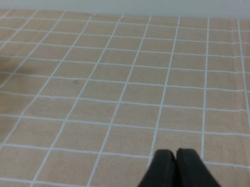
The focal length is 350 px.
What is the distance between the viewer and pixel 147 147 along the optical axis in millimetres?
334

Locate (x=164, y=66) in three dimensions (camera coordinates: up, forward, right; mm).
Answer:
(35, 447, 50)

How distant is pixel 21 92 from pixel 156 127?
0.17 metres

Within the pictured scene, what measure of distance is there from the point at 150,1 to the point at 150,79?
0.18 meters

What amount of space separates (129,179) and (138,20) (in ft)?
1.05

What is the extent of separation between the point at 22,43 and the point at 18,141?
20.4 centimetres

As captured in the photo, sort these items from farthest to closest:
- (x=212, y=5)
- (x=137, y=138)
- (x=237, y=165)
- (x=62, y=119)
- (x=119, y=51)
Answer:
(x=212, y=5) > (x=119, y=51) > (x=62, y=119) > (x=137, y=138) > (x=237, y=165)

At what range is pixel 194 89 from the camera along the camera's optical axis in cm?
40.4

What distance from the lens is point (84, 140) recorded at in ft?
1.15

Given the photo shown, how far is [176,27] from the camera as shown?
21.09 inches

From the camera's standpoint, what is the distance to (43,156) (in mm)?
336

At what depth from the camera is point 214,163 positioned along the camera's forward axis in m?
0.31

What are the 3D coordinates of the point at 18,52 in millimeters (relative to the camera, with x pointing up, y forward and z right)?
(56, 496, -143)

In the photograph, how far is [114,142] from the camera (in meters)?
0.34

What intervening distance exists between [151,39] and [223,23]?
124 millimetres

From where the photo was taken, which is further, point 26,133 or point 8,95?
point 8,95

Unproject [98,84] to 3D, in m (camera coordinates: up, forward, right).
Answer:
(0.010, 0.424, -0.031)

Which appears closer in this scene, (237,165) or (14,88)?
(237,165)

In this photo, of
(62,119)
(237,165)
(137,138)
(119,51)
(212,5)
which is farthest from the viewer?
(212,5)

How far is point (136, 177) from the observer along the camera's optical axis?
0.31 metres

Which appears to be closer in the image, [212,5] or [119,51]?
[119,51]

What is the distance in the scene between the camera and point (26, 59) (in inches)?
18.89

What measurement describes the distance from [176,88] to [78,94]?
113mm
